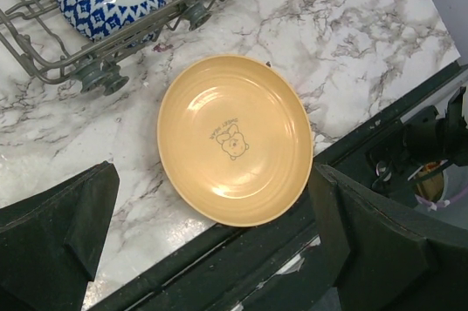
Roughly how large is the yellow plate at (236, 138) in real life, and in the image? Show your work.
Actual size ≈ 19.7 cm
Opposite edges: (196, 63), (273, 218)
Size in the image = √((273 − 196)² + (218 − 63)²) = 173 px
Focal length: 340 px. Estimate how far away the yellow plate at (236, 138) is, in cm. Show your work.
Depth = focal length × actual size / size in the image = 340 × 19.7 / 173 = 38.7 cm
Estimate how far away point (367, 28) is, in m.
0.575
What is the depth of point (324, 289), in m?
0.425
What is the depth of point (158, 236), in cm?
35.5
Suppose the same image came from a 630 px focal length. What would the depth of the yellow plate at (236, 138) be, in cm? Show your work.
Depth = focal length × actual size / size in the image = 630 × 19.7 / 173 = 71.7 cm
